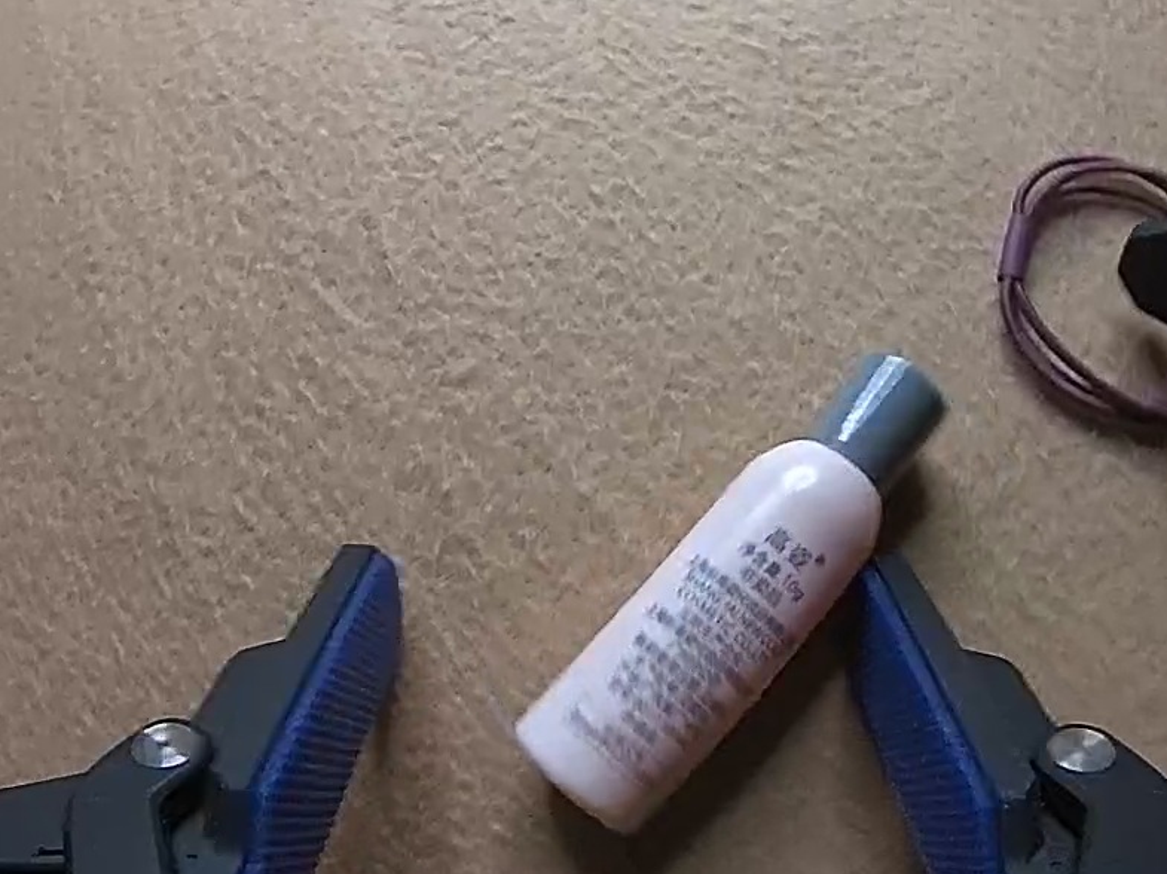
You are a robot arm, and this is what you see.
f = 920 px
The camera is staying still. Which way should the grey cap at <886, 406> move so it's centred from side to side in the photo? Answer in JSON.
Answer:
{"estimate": "left"}
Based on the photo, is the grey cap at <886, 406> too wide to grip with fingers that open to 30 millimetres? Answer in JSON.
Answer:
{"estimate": false}
